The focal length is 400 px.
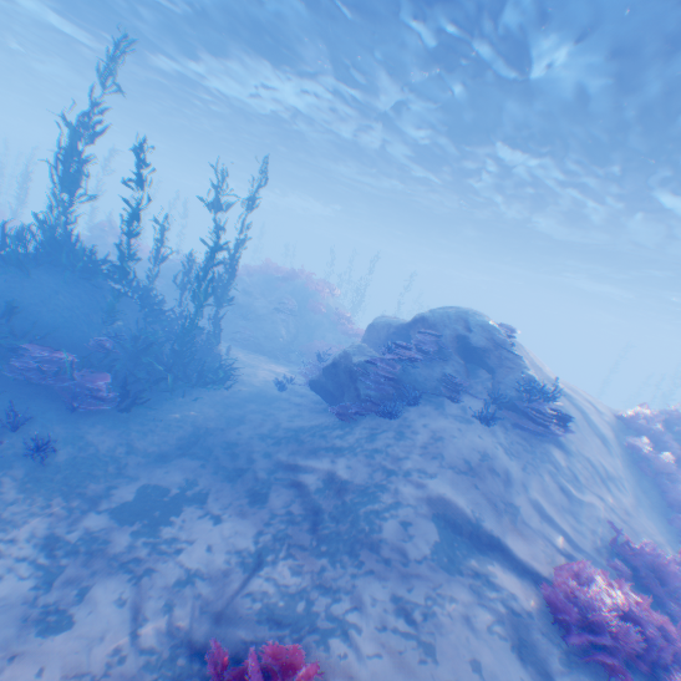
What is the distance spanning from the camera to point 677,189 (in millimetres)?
17469

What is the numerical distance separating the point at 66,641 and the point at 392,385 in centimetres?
766

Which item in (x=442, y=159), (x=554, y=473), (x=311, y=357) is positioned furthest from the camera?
(x=442, y=159)

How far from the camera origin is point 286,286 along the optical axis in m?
23.2

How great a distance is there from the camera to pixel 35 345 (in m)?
9.23

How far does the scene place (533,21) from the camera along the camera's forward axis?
36.9 ft

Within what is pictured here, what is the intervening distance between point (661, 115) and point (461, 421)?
1246cm

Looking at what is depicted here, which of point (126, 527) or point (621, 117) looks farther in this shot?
point (621, 117)

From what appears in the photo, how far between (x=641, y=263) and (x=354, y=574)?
32733 mm

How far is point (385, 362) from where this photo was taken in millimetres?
10154

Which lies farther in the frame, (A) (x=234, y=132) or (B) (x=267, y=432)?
(A) (x=234, y=132)

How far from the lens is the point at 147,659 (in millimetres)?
4788

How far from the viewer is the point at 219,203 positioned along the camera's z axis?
1345cm

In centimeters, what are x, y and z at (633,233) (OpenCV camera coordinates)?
(1728, -628, 2401)

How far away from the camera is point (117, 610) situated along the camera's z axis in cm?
534

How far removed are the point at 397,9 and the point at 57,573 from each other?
16.2 metres

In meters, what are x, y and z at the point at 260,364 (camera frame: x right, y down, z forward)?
(-3.41, 1.04, 16.90)

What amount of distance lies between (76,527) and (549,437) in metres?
10.2

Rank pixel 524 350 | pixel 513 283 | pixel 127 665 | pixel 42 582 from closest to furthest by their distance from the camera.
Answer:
pixel 127 665 → pixel 42 582 → pixel 524 350 → pixel 513 283

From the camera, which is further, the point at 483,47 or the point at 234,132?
the point at 234,132

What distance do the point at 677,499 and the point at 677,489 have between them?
0.89ft

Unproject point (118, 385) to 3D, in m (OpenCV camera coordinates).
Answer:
(-5.74, 1.18, 10.19)

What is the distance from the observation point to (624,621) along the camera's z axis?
5752mm
